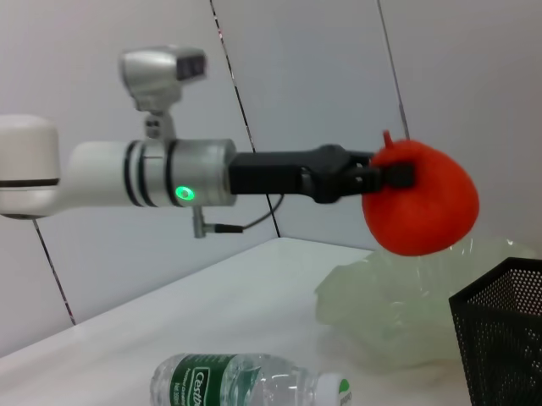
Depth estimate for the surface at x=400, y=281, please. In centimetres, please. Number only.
58.2

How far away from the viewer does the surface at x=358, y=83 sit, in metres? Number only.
0.679

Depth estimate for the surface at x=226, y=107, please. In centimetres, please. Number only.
95.2

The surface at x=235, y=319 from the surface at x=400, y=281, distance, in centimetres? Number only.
22.5

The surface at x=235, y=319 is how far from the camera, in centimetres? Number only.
67.6

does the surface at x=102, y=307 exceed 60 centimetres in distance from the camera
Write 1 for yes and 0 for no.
1

